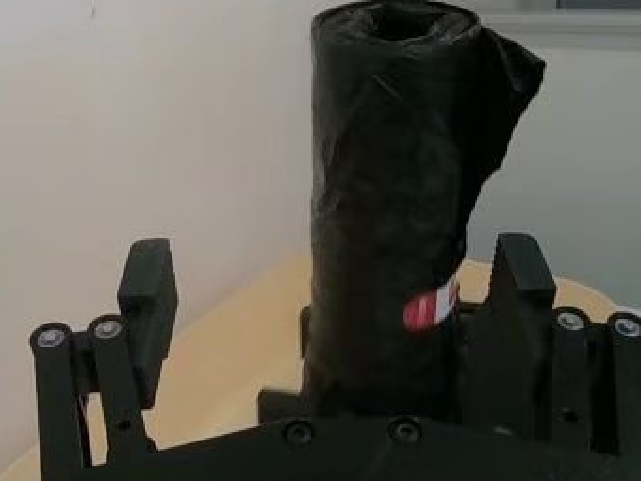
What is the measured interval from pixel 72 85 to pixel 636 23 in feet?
1.617

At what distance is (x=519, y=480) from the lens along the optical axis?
11.3cm

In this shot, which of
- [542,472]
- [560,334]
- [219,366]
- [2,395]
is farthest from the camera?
[219,366]

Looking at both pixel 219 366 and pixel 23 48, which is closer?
pixel 23 48

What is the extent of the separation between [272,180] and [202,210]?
8.2 cm

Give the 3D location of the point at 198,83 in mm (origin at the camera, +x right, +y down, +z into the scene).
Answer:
(-84, -108, 505)

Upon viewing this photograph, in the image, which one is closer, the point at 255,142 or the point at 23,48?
the point at 23,48

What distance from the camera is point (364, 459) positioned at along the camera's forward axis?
0.380 ft

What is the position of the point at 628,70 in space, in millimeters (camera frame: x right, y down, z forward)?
(282, -155, 670)

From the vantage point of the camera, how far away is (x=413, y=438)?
12.0 cm

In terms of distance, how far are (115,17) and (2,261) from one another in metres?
0.155

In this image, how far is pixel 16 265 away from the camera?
0.426m

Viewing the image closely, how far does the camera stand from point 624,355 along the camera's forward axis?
14.8 centimetres

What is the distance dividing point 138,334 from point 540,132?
642 mm

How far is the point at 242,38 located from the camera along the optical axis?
0.529m

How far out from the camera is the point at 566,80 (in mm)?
700

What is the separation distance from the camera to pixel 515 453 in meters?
0.117

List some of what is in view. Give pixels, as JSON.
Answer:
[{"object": "garbage bag", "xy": [398, 180]}]
